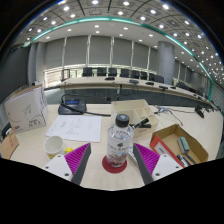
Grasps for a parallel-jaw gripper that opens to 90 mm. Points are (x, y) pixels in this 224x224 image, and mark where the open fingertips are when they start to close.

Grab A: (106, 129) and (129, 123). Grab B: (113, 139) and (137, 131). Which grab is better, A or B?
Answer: A

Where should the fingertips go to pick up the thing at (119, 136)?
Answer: [[105, 128], [135, 132]]

